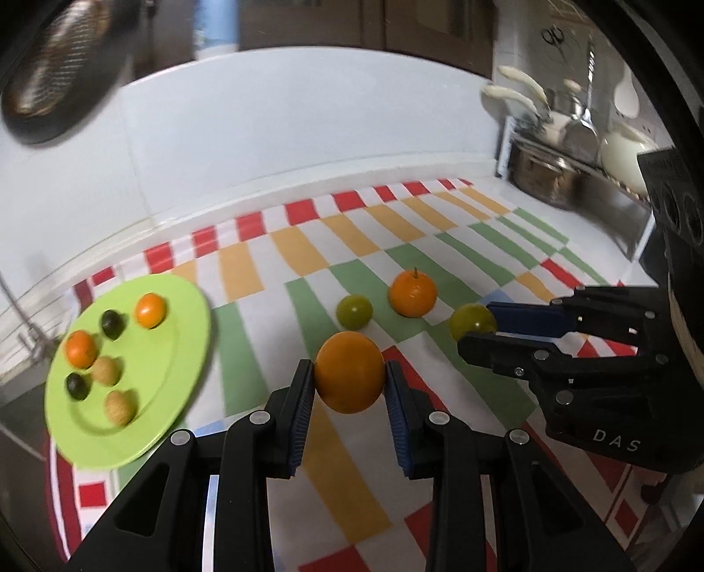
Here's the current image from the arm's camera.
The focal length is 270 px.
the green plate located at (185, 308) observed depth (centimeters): 21.9
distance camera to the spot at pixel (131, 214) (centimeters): 25.9
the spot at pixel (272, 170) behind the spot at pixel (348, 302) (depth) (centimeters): 12.4
